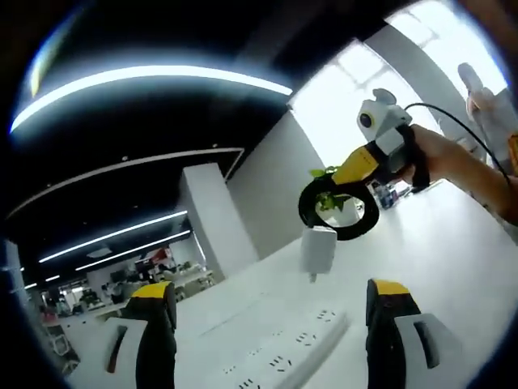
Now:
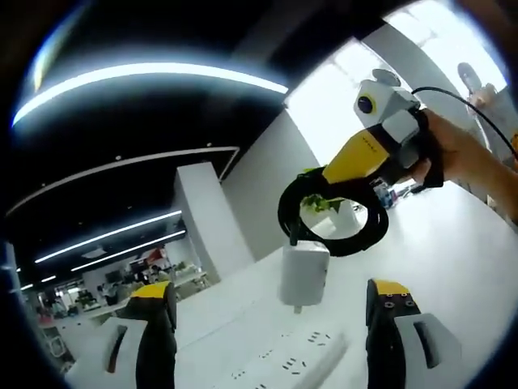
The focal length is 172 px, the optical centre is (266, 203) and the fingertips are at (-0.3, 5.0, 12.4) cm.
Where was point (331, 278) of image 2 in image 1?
[336, 263]
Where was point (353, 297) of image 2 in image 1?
[355, 286]
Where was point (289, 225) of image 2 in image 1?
[307, 215]
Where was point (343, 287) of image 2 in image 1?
[347, 275]
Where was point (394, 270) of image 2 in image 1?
[393, 262]
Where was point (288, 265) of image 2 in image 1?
[306, 243]
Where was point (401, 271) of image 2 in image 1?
[400, 264]
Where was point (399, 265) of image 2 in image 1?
[399, 259]
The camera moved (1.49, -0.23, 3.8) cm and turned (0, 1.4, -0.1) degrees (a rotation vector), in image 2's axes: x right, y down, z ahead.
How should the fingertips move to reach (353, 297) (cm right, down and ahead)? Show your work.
In image 1: (355, 286)
Lens distortion: too large to triangulate
Depth ~ 20.4 cm
Right of the camera ~ 12.9 cm
Down from the camera ~ 14.1 cm
Offset = (right, down, depth) - fingertips = (12.9, 14.1, 20.4) - (-0.3, 5.0, 12.4) = (13.2, 9.1, 8.0) cm
If I closed now, would that point be between the fingertips? no
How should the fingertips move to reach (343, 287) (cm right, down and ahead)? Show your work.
In image 1: (347, 275)
Lens distortion: too large to triangulate
Depth ~ 25.1 cm
Right of the camera ~ 13.3 cm
Down from the camera ~ 14.5 cm
Offset = (right, down, depth) - fingertips = (13.3, 14.5, 25.1) - (-0.3, 5.0, 12.4) = (13.6, 9.5, 12.7) cm
If I closed now, would that point be between the fingertips? no
